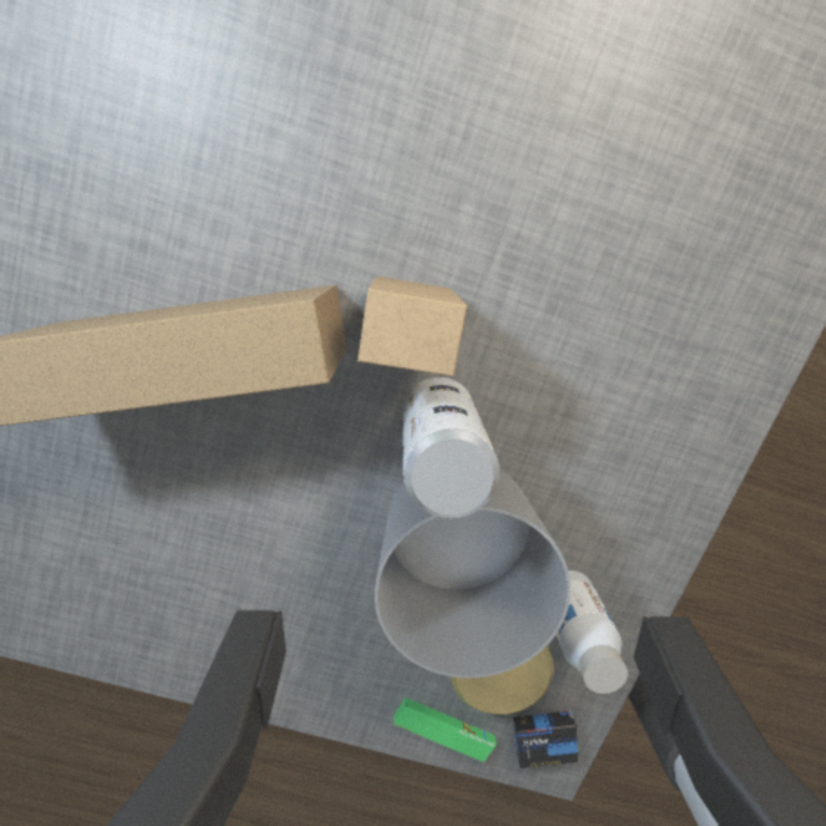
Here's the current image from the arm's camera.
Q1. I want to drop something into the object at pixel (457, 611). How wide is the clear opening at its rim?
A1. Approx. 123 millimetres.

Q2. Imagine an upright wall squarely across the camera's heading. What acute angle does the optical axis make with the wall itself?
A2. Approx. 16°.

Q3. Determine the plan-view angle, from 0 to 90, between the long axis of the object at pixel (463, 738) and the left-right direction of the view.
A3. Approx. 28°.

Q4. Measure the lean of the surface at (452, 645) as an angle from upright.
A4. Approx. 3°.

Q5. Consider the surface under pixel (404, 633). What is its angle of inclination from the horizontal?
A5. Approx. 87°.

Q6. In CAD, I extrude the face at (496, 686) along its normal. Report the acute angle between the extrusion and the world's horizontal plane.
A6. Approx. 90°.

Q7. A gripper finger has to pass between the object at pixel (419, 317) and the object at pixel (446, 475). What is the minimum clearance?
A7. Approx. 26 millimetres.

